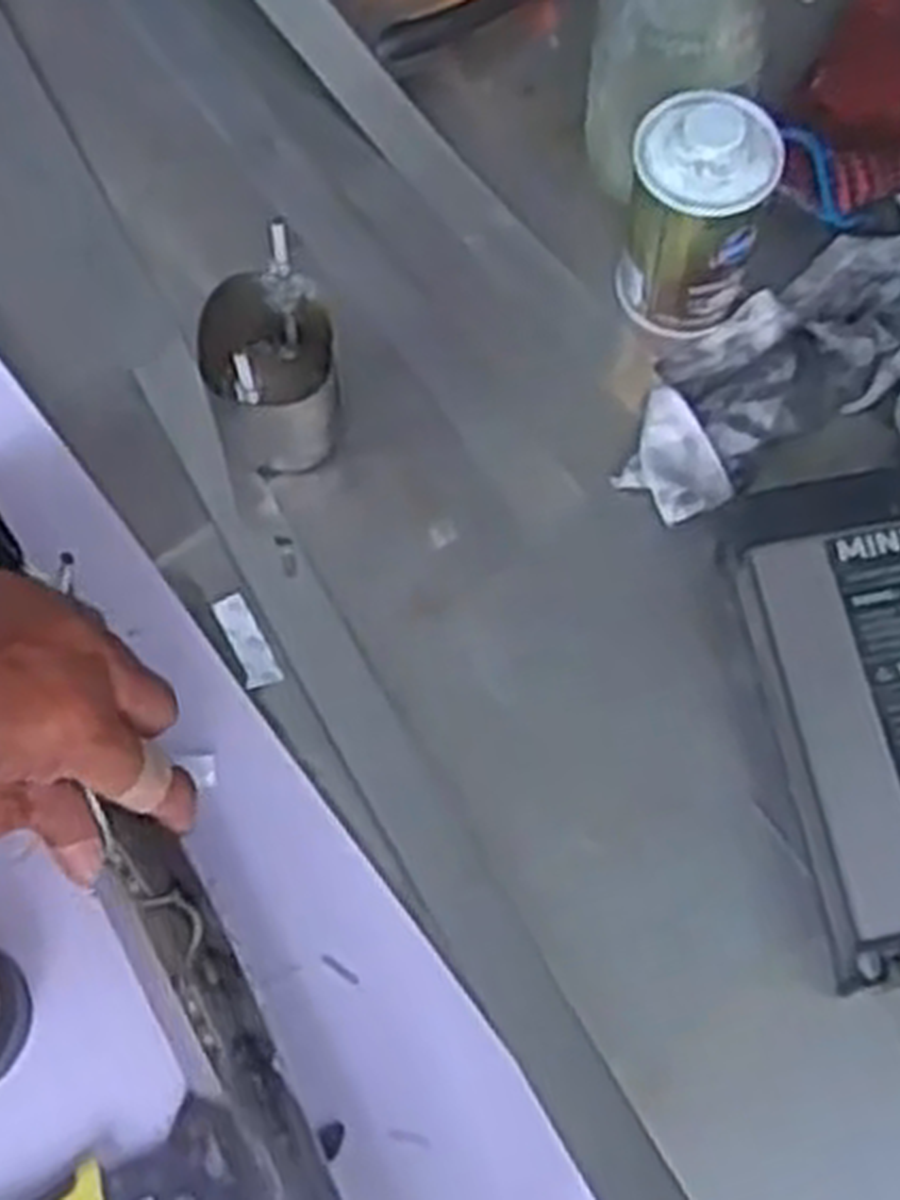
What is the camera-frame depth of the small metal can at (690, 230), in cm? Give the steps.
Edge pixels: (716, 90), (684, 339)
Actual span parallel to the image plane ≈ 9.9 cm
Span in the image = √((716 - 684)² + (339 - 90)²) = 251 px
Focal length ≈ 1490 px
Distance from the camera = focal length × actual span / span in the image = 1490 × 9.9 / 251 = 58.8 cm
